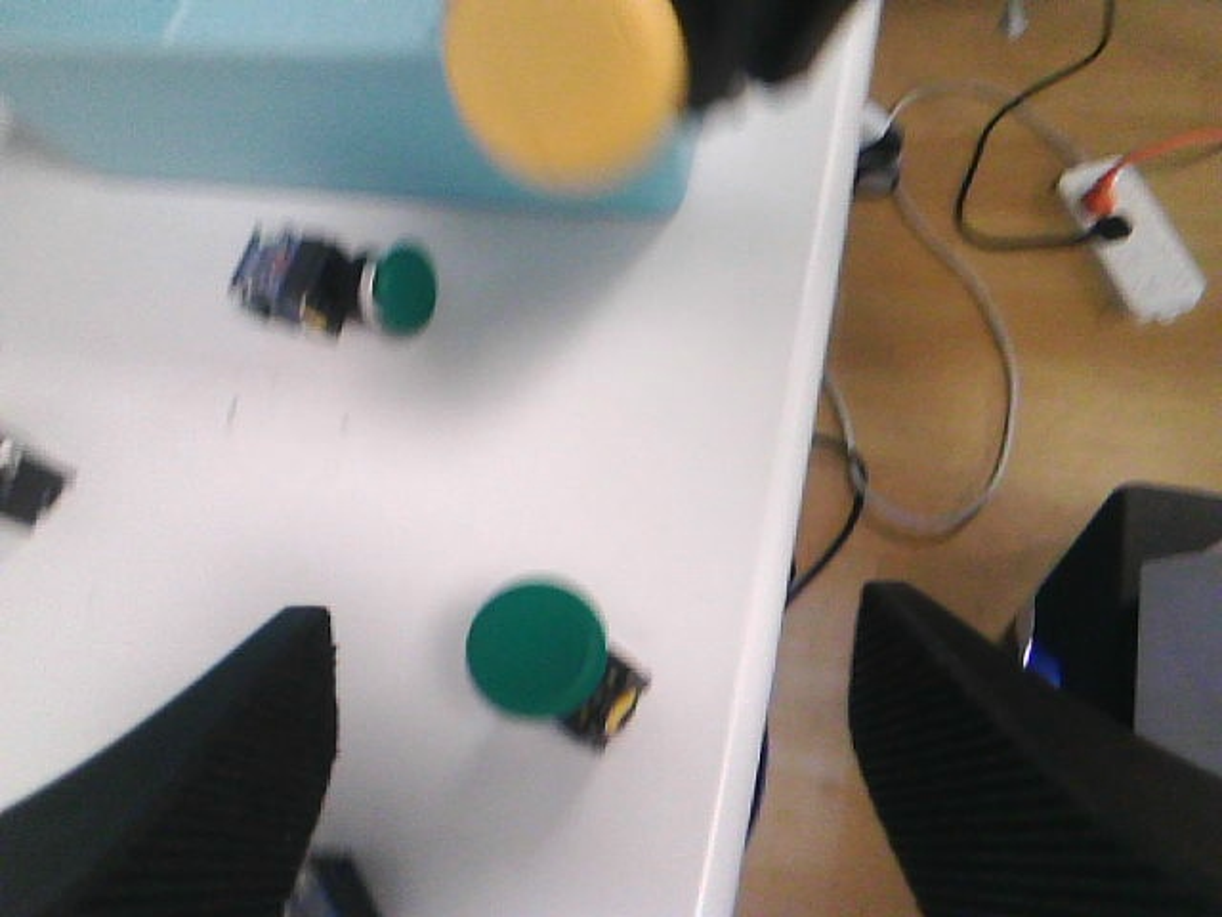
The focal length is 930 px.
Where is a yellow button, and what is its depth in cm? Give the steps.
Position in the image: (569, 86)
Edges: (453, 96), (684, 96)
Size in pixels = 684 − 453 = 231 px
Actual size ≈ 3.5 cm
Distance from the camera = focal length × actual size ÷ size in pixels = 930 × 3.5 ÷ 231 = 14.1 cm
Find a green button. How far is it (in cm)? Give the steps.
Position in the image: (537, 640)
Edges: (466, 648), (606, 648)
Size in pixels = 606 − 466 = 140 px
Actual size ≈ 3.7 cm
Distance from the camera = focal length × actual size ÷ size in pixels = 930 × 3.7 ÷ 140 = 24.6 cm
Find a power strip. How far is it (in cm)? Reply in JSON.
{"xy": [1156, 277], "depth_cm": 108.9}
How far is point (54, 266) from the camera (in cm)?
44.6
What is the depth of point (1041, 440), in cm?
109.3
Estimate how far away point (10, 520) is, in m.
0.39
